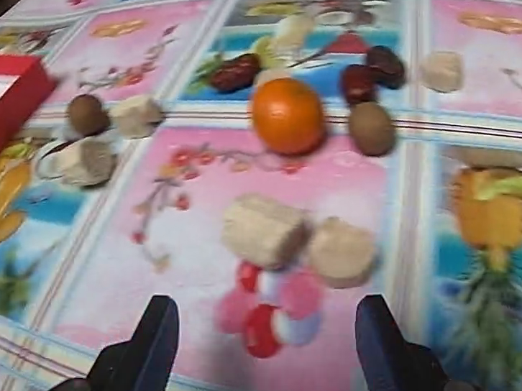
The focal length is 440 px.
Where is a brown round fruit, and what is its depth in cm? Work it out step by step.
Location: (371, 126)
Endpoints: (362, 103), (380, 155)
Apparent size = √((380 − 362)² + (155 − 103)²) = 55 px
True size ≈ 2.4 cm
Depth = focal length × true size / apparent size = 440 × 2.4 / 55 = 19.2 cm
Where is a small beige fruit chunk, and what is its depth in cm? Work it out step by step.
Location: (263, 231)
Endpoints: (224, 215), (302, 247)
Apparent size = √((302 − 224)² + (247 − 215)²) = 84 px
True size ≈ 3.1 cm
Depth = focal length × true size / apparent size = 440 × 3.1 / 84 = 16.2 cm
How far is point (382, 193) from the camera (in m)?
0.181
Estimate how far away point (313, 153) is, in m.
0.202
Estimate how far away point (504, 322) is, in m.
0.134
